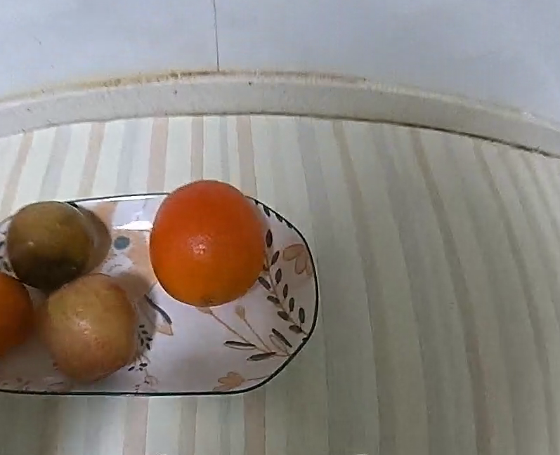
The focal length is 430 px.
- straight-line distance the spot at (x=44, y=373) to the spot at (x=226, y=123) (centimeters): 29
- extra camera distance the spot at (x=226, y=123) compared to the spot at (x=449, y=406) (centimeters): 13
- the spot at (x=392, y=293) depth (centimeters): 34
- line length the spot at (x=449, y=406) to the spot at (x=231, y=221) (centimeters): 21
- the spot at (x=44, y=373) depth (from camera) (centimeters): 26
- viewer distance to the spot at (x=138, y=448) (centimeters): 25
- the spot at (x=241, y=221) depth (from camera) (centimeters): 27
